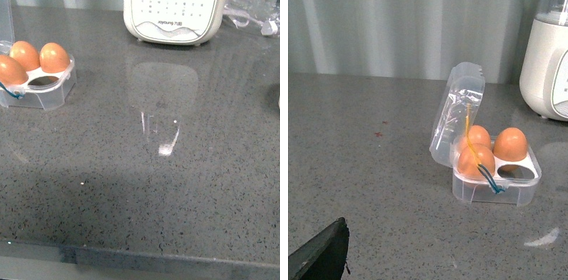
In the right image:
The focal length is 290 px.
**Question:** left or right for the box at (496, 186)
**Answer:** Right, no doubt.

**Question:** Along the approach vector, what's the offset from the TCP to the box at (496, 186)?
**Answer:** That'd be 0.174 metres.

